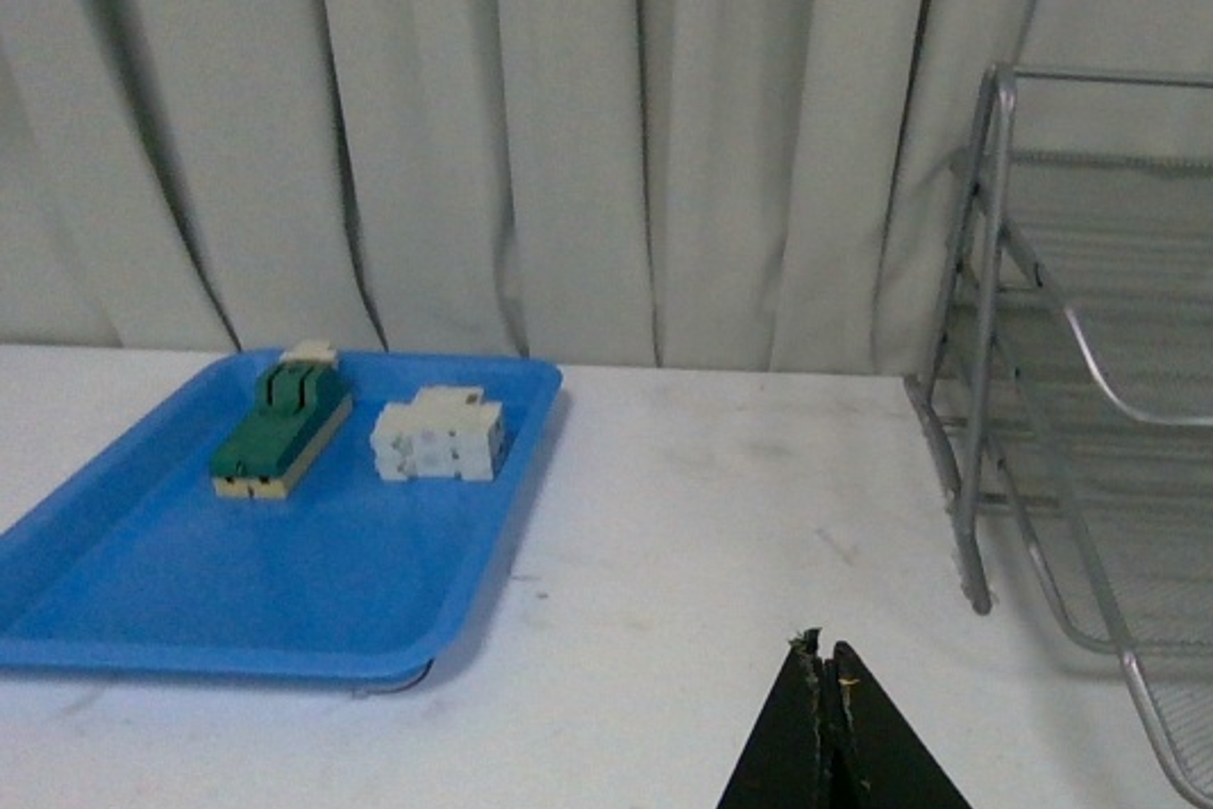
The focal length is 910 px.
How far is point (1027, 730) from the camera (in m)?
0.43
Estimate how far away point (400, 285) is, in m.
0.70
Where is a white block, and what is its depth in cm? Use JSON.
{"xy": [439, 437], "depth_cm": 58.3}
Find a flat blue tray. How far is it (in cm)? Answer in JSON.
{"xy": [137, 598], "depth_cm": 49.2}
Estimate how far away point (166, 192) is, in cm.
66.9
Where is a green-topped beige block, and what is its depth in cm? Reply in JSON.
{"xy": [280, 416], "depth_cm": 61.1}
